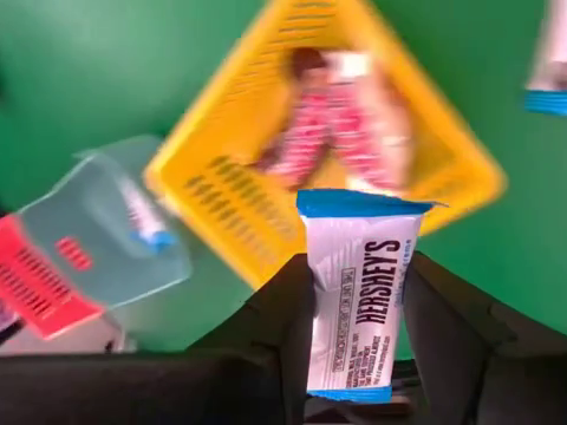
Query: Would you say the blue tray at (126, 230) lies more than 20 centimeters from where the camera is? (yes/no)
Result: Yes.
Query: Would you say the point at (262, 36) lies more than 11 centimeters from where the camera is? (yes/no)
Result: Yes.
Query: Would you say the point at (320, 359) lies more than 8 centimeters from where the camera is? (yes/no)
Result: Yes.
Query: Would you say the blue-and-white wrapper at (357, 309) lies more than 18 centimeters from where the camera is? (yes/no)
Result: No.
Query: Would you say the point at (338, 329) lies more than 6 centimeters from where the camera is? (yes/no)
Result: Yes.
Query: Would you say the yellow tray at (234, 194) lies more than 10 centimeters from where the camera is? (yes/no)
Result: Yes.
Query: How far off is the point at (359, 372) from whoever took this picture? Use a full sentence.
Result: The estimated depth of the point at (359, 372) from the camera is 10.8 centimeters.
